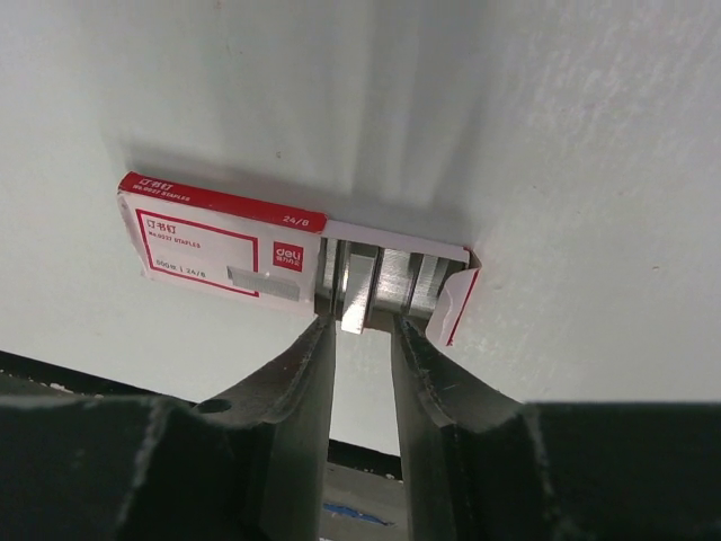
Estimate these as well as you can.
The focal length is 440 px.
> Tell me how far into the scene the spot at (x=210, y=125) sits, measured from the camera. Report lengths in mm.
129 millimeters, roughly.
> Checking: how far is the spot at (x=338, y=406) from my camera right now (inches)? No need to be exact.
The depth is 8 inches.
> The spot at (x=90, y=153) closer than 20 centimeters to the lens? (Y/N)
Y
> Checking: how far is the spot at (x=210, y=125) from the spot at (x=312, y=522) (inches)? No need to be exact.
Approximately 4 inches.
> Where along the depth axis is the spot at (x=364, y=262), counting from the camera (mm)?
Approximately 146 millimeters.
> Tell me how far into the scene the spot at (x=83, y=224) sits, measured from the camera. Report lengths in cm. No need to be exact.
Close to 17 centimeters.
